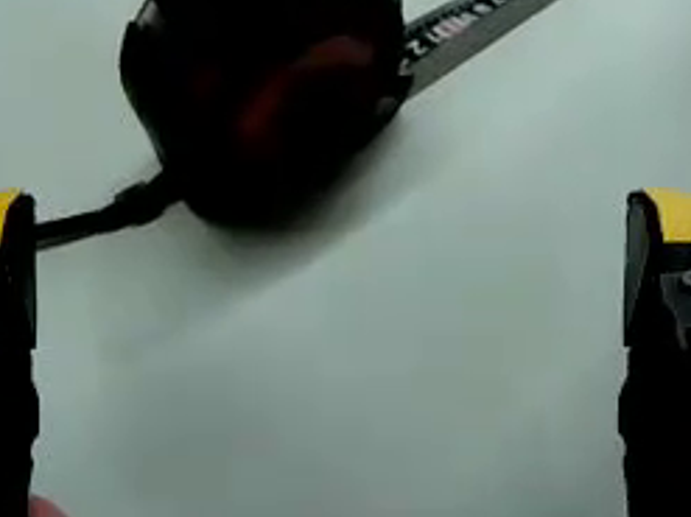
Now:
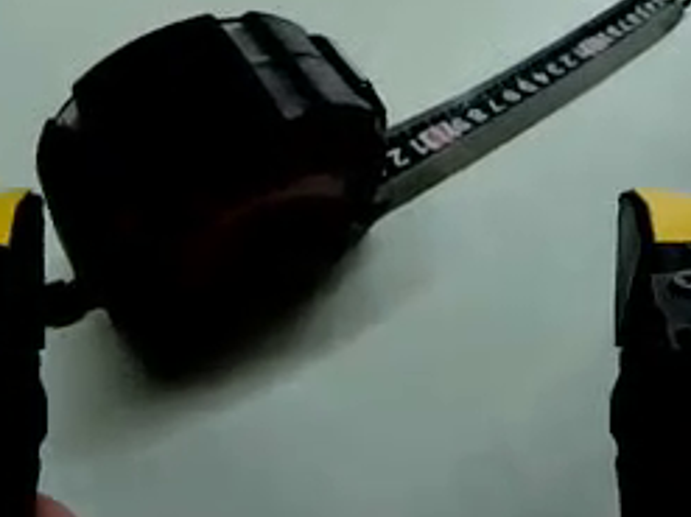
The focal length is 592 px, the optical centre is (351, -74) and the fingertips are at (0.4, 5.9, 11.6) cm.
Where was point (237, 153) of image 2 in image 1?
[285, 21]
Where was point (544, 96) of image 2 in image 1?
out of view
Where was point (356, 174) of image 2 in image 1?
[382, 45]
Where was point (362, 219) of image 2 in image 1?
[389, 94]
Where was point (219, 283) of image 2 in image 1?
[275, 151]
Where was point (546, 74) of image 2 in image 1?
out of view
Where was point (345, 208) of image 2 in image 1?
[375, 79]
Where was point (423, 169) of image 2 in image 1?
[439, 55]
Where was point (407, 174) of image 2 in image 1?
[425, 61]
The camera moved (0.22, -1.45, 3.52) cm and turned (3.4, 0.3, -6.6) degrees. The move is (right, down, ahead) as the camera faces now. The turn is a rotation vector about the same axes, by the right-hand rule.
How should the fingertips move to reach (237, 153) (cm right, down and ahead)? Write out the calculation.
Same point in image 1: (285, 21)
Lens distortion: too large to triangulate
Depth by eye ≈ 10.5 cm
Right of the camera ≈ -2.2 cm
Down from the camera ≈ 4.3 cm
From the fingertips = (right, down, depth) - fingertips = (-2.2, 4.3, 10.5) - (0.4, 5.9, 11.6) = (-2.6, -1.6, -1.1) cm
Is that point where the fingertips would close? maybe
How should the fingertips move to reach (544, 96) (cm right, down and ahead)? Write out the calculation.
Same point in image 1: out of view, so can't triangulate
Depth by eye ≈ 23.1 cm
Right of the camera ≈ 8.0 cm
Down from the camera ≈ 7.1 cm
From the fingertips = (right, down, depth) - fingertips = (8.0, 7.1, 23.1) - (0.4, 5.9, 11.6) = (7.6, 1.2, 11.5) cm
Is that point where the fingertips would close? no
